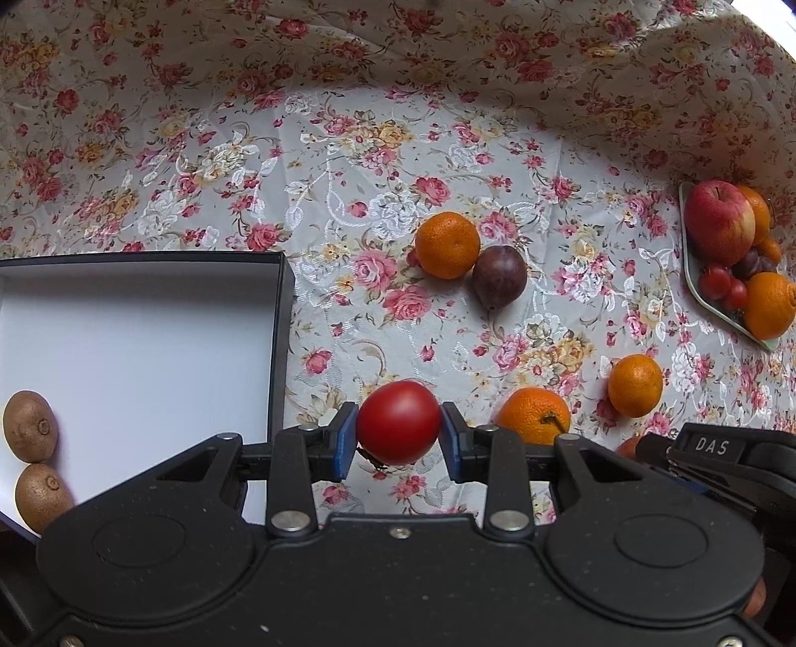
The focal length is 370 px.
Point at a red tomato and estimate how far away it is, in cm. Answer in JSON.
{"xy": [399, 421], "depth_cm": 12.4}
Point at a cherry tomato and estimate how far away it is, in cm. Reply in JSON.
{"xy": [714, 279], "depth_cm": 23.3}
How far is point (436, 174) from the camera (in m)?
0.254
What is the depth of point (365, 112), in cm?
26.6
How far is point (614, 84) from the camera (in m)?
0.222
